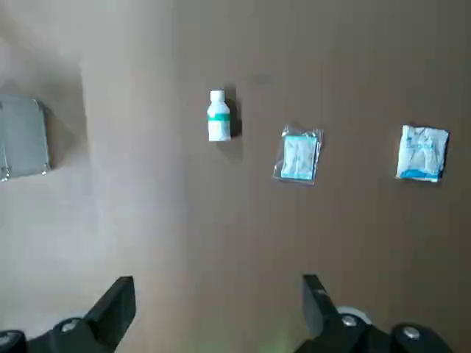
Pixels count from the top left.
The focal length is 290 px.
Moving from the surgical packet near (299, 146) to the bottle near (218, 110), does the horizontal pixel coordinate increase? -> no
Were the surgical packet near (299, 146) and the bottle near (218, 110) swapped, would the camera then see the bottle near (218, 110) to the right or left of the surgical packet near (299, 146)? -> right
